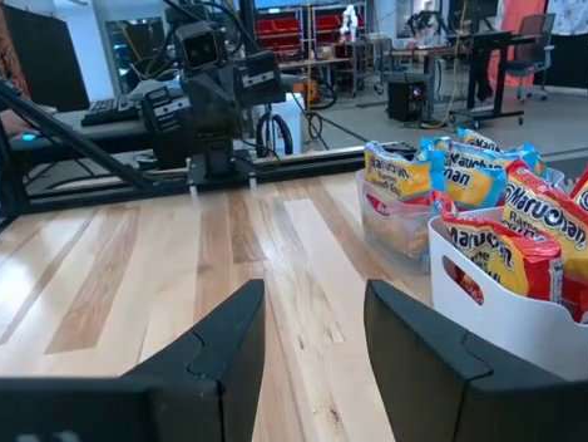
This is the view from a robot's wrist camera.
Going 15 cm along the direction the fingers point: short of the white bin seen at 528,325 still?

No.

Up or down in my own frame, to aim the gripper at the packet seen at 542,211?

Down.

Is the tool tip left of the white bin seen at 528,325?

Yes.

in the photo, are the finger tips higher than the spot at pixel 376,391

Yes.

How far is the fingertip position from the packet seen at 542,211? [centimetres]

27.9 cm.

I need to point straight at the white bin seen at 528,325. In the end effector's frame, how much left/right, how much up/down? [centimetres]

14.6 cm right and 8.9 cm down.

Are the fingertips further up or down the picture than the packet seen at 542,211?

Down.

